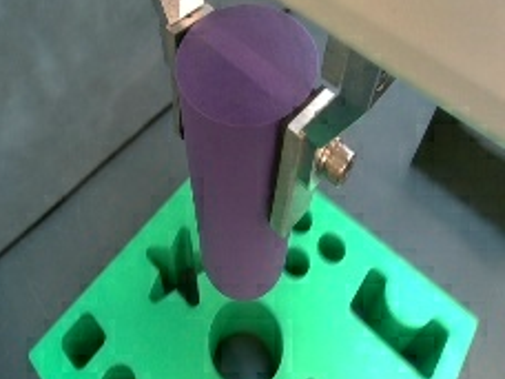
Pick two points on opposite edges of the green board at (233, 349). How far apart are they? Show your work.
Physical span ~ 30.0 cm
Endpoints: (34, 349), (466, 349)
Span in the image = 466 - 34 = 432 px
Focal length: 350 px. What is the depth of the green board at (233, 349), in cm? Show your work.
Distance = focal length * physical span / span in the image = 350 * 30.0 / 432 = 24.3 cm
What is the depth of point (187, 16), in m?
0.131
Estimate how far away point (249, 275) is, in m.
0.170
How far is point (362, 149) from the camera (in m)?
0.384
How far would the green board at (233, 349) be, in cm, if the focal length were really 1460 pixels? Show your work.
Distance = focal length * physical span / span in the image = 1460 * 30.0 / 432 = 101.4 cm
